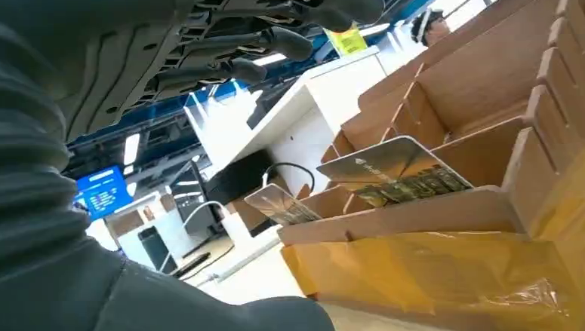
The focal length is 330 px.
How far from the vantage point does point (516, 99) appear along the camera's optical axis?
219mm

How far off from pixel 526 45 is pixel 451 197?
0.474ft

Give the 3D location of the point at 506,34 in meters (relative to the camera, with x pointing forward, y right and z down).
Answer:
(0.210, 0.142, -0.087)

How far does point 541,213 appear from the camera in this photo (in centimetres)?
12.0

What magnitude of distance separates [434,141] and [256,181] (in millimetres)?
931

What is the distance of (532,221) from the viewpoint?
0.117 meters

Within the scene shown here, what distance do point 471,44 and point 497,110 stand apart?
5.2 cm

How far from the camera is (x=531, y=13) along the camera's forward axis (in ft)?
0.642

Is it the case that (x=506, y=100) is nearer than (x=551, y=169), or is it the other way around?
(x=551, y=169)

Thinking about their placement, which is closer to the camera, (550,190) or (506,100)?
(550,190)

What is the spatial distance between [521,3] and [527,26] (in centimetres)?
1.6

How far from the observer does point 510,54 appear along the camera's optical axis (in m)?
0.212

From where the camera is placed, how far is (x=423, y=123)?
25.2 cm

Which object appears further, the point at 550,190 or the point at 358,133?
the point at 358,133

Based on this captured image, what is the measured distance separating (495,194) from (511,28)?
0.151m

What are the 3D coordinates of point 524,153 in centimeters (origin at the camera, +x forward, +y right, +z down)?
(12.0, 8.9, -0.5)

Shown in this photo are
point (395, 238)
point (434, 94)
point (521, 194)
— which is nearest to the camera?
point (521, 194)

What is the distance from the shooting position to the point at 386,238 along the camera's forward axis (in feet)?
0.574

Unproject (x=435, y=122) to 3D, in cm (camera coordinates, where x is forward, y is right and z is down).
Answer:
(25.9, 11.6, -3.5)

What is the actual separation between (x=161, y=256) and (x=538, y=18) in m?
1.269

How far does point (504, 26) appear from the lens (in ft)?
0.684

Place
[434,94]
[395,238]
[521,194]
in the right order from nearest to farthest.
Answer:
1. [521,194]
2. [395,238]
3. [434,94]

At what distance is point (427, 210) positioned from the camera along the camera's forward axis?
14.6 centimetres
